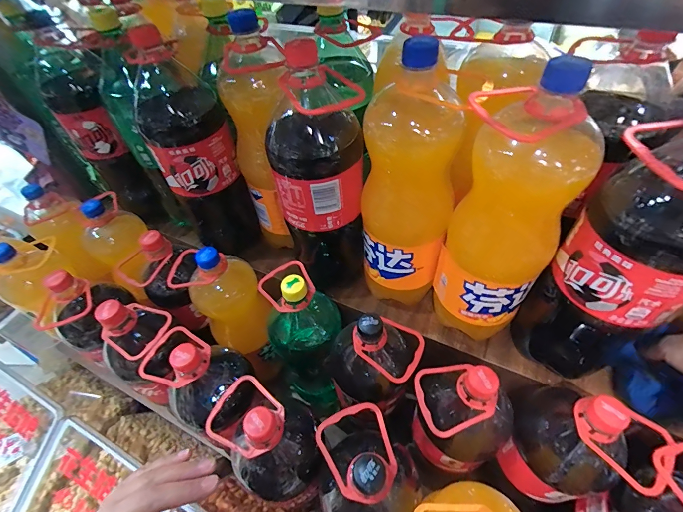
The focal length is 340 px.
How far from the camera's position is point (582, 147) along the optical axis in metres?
0.27

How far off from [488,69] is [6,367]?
1025 millimetres

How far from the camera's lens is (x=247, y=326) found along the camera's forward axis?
0.53 m

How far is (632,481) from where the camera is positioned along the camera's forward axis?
0.29 meters

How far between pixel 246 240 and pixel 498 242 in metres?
0.40

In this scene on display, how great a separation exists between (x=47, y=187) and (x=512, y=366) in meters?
0.83

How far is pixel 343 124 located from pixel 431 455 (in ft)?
1.30

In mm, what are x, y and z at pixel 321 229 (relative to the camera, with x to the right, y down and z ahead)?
(-23, -31, 403)

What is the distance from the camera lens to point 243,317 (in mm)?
517

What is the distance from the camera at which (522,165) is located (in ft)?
0.91

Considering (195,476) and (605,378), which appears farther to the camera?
(605,378)

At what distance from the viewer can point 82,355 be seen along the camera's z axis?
0.80 meters

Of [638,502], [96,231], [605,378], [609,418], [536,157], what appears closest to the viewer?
[536,157]

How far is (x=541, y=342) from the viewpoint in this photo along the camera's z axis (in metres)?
0.41

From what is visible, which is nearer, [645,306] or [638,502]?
[645,306]

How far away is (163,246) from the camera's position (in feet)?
1.62

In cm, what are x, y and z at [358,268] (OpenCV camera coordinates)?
(2.5, 1.8, 49.5)

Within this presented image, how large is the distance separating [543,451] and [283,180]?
398 mm

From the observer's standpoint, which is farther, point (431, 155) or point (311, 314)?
point (311, 314)

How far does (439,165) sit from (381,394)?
284 mm

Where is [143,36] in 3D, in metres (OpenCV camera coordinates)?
(-0.220, -0.244, 0.382)

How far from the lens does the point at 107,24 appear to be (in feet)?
1.39

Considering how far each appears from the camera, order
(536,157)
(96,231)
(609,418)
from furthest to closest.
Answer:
(96,231) > (609,418) > (536,157)
